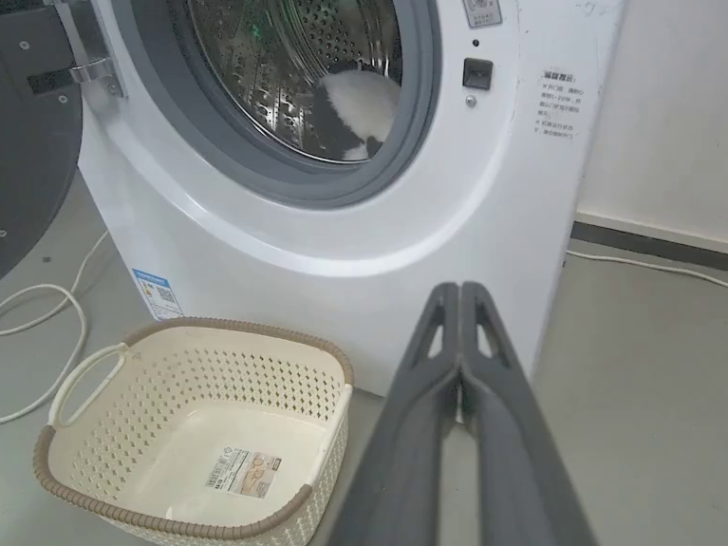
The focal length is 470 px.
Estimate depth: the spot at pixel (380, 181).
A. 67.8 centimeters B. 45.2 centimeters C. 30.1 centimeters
B
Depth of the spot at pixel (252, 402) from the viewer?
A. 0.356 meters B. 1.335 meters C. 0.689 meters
C
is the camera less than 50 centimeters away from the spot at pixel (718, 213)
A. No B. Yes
A
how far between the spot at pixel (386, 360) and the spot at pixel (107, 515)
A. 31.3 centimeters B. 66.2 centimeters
A
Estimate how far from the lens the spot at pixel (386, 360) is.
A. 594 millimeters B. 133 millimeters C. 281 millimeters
A
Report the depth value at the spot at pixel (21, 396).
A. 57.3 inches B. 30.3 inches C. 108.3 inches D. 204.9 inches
B
